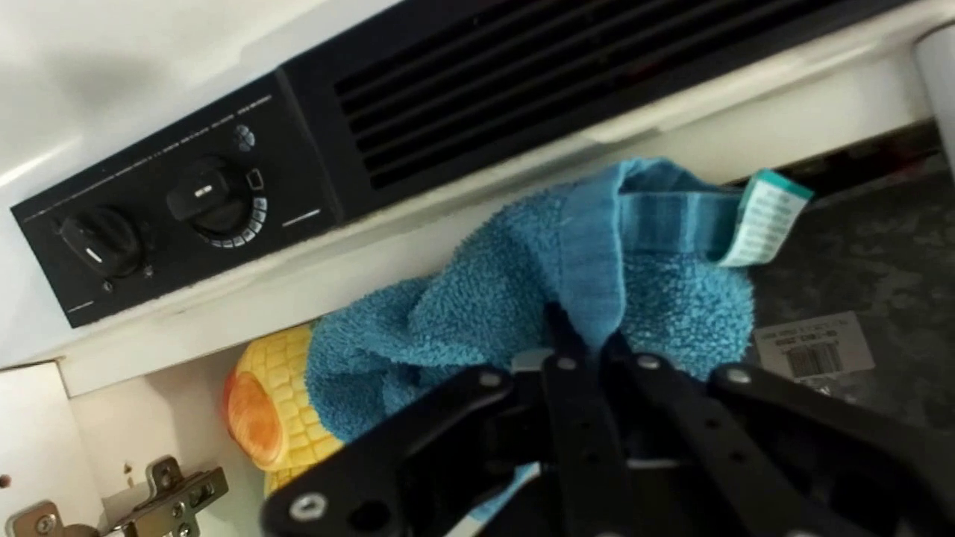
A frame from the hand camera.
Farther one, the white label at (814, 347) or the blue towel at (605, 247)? white label
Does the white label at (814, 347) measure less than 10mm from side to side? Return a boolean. False
